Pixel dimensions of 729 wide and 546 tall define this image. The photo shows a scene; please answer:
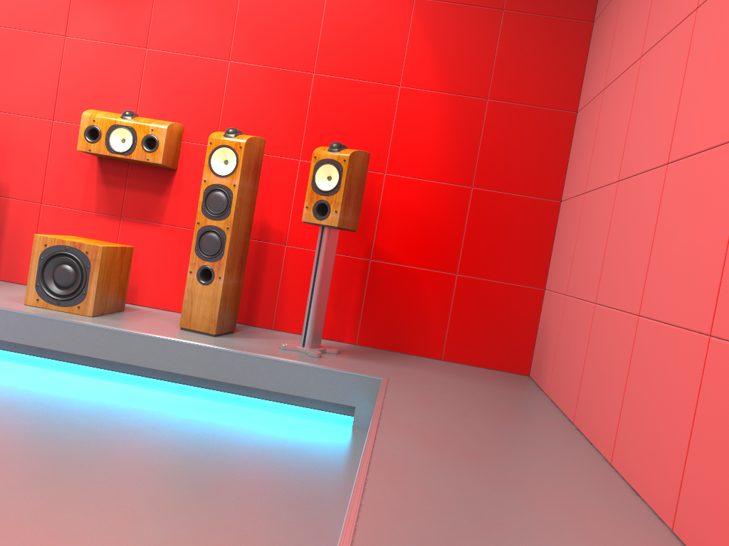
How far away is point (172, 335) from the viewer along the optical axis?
9.87 ft

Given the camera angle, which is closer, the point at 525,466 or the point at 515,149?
the point at 525,466

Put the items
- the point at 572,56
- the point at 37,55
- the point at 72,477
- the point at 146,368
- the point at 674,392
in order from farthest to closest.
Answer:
the point at 37,55 → the point at 572,56 → the point at 146,368 → the point at 72,477 → the point at 674,392

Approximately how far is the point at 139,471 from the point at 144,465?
0.18ft

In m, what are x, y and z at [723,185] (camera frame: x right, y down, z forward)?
(0.92, -0.22, 1.62)

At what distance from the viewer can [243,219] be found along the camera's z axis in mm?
3232

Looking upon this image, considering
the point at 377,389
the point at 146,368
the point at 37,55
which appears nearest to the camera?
the point at 377,389

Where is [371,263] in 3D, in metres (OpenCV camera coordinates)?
(0.04, -0.06, 3.62)

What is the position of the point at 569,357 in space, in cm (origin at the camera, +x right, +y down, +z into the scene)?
(91, 38, 281)

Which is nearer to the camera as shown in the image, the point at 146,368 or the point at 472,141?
the point at 146,368

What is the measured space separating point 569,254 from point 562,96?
97 cm

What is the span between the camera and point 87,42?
3.72 metres

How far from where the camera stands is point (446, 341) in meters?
3.60

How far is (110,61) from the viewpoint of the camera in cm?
371

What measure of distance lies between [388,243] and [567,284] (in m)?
1.04

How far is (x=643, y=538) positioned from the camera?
1.51 m

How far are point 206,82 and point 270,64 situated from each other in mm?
390

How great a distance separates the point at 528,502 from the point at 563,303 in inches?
63.9

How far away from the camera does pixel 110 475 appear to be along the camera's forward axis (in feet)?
6.37

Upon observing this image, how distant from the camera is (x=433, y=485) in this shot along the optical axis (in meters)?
1.63

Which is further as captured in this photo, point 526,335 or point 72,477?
point 526,335

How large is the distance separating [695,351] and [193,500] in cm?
146

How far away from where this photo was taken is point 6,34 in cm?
376
